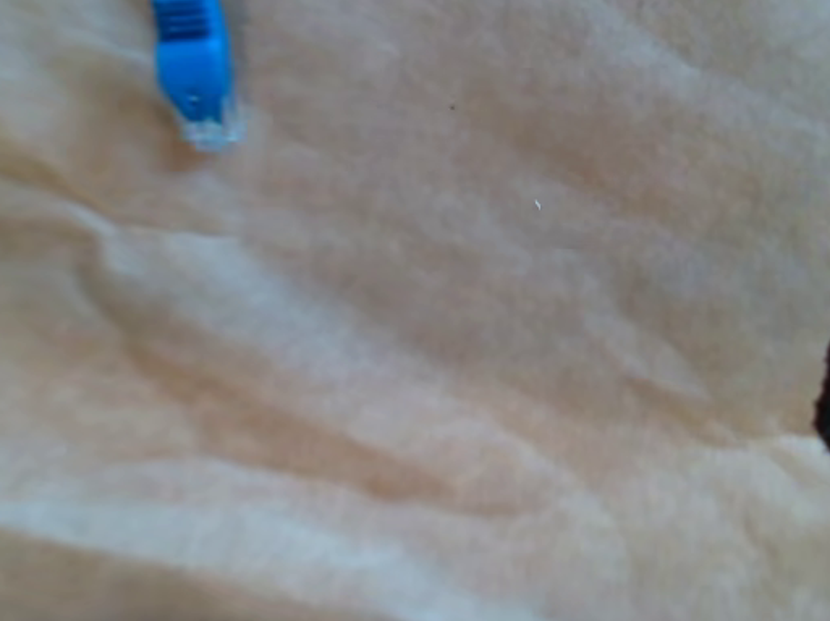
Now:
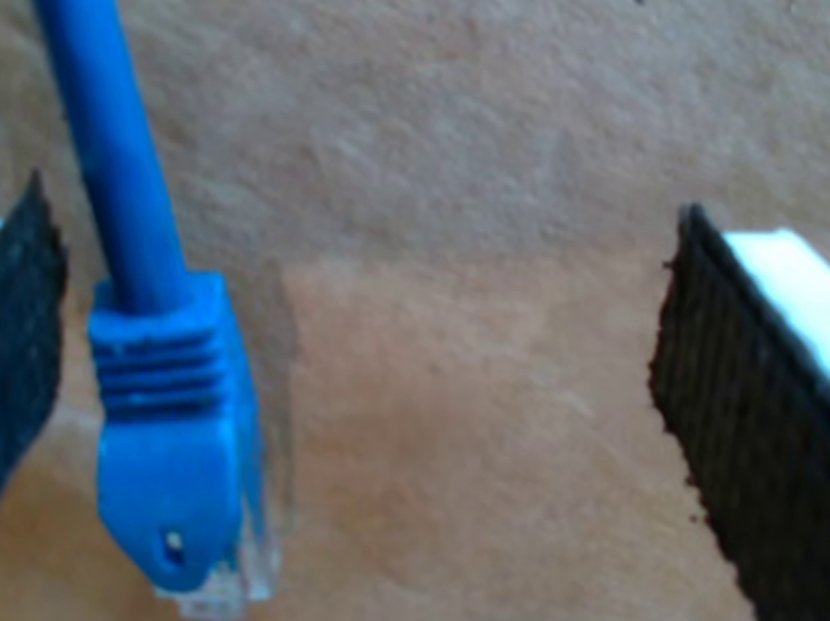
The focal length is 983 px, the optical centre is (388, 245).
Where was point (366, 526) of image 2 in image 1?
[299, 136]
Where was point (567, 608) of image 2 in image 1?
[400, 176]
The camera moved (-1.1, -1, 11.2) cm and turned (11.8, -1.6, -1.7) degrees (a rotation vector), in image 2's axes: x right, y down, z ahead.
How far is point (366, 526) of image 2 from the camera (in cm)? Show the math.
Match in image 1: (299, 136)
Lens distortion: small
With the camera's turn undone = (299, 136) rotated by (-11.8, 1.6, 1.7) degrees = (327, 337)
Parallax in y = 337 - 526 = -189 px
Pixels from centre = 337 - 245 = 92 px
Depth = (focal length * move down - pixels from centre * move ahead) / parallax = (983 * (-1) - 92 * 11.2) / (-189) = (-983 - 1030.4) / (-189) = -2013.4 / (-189) = 10.7 cm
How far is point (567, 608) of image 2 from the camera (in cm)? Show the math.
Match in image 1: (400, 176)
Lens distortion: small
With the camera's turn undone = (400, 176) rotated by (-11.8, 1.6, 1.7) degrees = (427, 380)
Parallax in y = 380 - 608 = -228 px
Pixels from centre = 380 - 245 = 135 px
Depth = (focal length * move down - pixels from centre * move ahead) / parallax = (983 * (-1) - 135 * 11.2) / (-228) = (-983 - 1512) / (-228) = -2495 / (-228) = 10.9 cm
